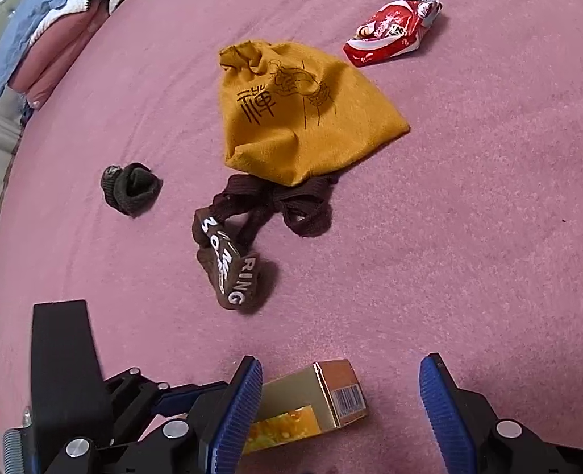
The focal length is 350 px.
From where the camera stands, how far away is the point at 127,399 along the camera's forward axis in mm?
178

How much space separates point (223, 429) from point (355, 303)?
131mm

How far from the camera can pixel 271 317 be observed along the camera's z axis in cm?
22.7

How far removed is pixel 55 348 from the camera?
10.2cm

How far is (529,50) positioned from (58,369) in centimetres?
32.0

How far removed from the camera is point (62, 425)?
0.285 ft

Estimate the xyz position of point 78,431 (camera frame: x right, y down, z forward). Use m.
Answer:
(-0.078, 0.063, 0.091)

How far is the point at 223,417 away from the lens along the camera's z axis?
0.276 feet

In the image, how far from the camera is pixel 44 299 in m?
0.494

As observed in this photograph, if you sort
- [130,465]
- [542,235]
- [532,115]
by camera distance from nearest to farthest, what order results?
[130,465]
[542,235]
[532,115]

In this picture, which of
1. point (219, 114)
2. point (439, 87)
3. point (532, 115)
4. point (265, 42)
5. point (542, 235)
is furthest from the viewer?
point (219, 114)

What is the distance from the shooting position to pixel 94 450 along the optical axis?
6.6 cm

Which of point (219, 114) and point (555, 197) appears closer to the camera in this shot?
point (555, 197)

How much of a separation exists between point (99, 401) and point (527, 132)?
252 millimetres

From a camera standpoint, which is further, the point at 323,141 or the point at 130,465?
the point at 323,141

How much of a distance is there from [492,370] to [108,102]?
2.295 feet

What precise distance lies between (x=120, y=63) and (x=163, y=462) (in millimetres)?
792

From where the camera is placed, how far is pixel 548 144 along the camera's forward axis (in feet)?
0.527

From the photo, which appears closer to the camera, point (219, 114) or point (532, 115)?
point (532, 115)

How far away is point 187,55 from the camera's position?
43.1cm

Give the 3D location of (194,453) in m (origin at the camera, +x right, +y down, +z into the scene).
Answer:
(-0.026, 0.052, 0.072)

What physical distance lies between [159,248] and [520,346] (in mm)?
305

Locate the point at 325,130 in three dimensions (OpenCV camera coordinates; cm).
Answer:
(2.2, -7.3, 23.1)
